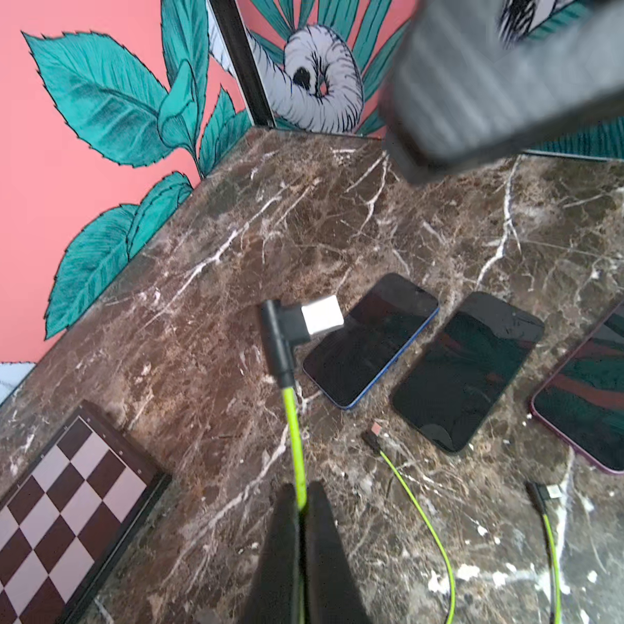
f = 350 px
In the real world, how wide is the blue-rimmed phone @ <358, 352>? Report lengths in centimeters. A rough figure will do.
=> 7 centimeters.
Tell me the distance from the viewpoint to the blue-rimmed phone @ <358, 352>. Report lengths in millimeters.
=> 359 millimeters.
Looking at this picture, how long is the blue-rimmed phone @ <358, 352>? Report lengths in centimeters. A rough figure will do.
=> 15 centimeters.
